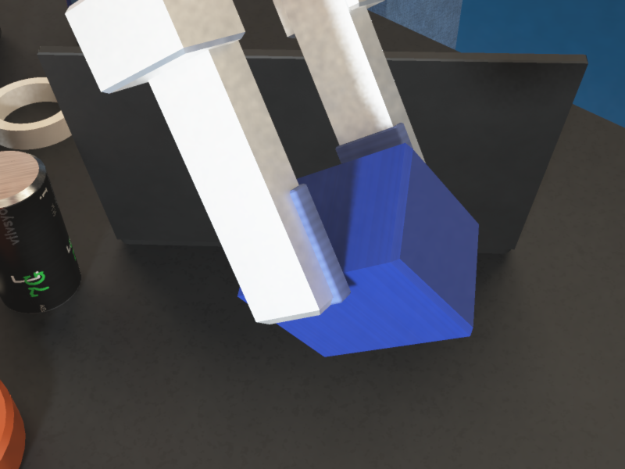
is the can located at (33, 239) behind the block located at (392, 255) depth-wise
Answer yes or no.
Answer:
yes
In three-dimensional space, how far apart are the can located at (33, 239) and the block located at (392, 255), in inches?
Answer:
17.3
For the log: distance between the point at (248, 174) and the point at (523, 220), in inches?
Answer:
18.7
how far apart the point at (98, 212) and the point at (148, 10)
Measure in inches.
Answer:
22.3
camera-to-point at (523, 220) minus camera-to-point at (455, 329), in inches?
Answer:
16.1
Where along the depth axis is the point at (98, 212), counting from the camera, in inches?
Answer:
26.8
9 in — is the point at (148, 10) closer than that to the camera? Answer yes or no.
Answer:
yes
